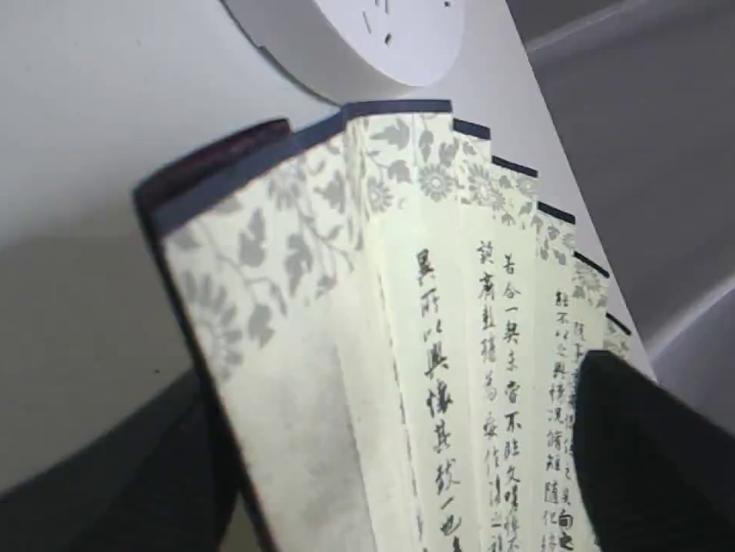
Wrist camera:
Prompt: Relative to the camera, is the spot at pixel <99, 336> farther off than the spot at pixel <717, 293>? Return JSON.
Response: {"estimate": false}

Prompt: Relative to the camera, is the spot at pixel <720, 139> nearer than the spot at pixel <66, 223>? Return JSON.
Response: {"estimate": false}

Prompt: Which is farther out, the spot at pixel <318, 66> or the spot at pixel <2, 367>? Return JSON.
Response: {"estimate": "spot at pixel <318, 66>"}

